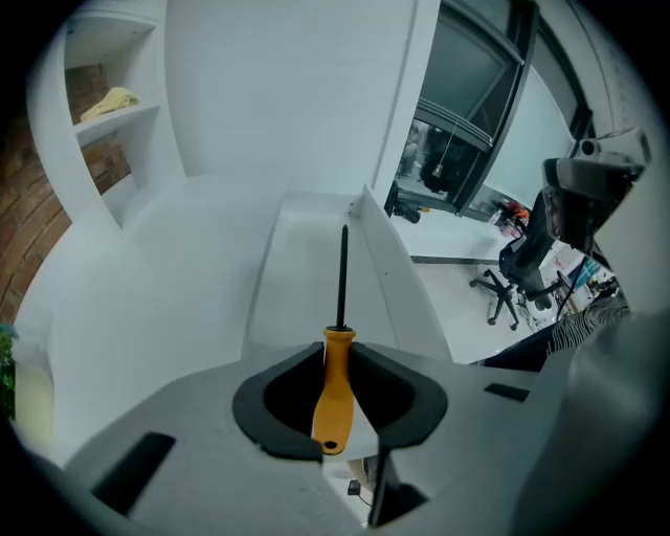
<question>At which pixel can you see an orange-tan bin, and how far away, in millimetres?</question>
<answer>I can't tell, because I don't see any orange-tan bin.</answer>
<question>Check whether the spot at pixel (x=197, y=277) lies at a greater depth than the spot at pixel (x=285, y=184). Yes or no?</question>
<answer>no</answer>
<question>Find the distance between the screwdriver and the camera. Answer in millimetres. A rough figure will do.</question>
<answer>94 mm</answer>
